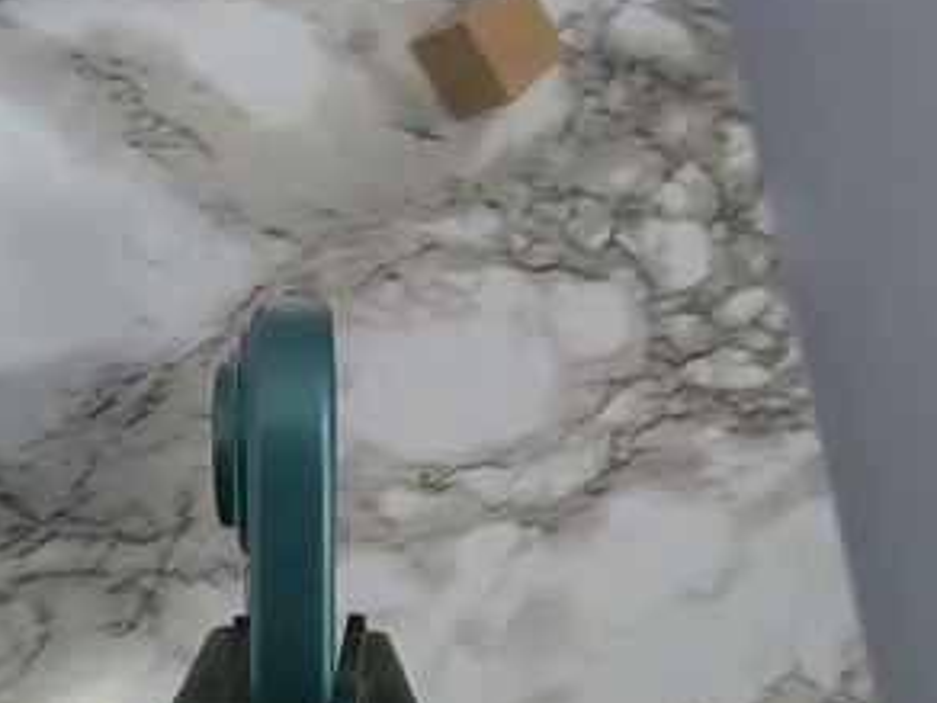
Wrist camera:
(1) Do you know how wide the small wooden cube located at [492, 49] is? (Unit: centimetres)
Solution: 3.4 cm.
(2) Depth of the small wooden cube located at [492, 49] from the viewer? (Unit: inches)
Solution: 12.6 in.
